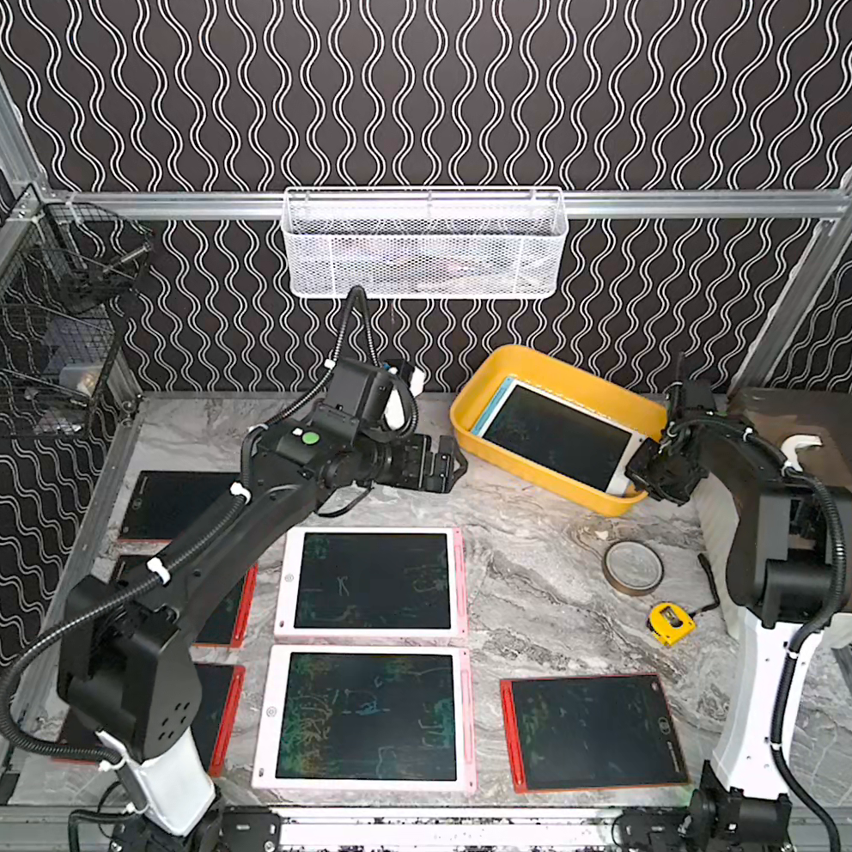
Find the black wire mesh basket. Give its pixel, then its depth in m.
(41, 343), 0.918 m
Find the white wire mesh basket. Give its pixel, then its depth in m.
(346, 243), 1.298 m
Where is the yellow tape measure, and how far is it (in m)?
(669, 623), 0.918 m
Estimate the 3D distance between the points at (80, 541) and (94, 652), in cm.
65.9
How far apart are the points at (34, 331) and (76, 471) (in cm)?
24.4
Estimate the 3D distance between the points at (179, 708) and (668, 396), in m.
0.75
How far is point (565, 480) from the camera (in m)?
1.02
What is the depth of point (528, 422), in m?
1.18
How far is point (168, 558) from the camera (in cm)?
47.7
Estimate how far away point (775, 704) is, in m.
0.63
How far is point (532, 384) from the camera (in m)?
1.23
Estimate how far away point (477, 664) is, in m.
0.91
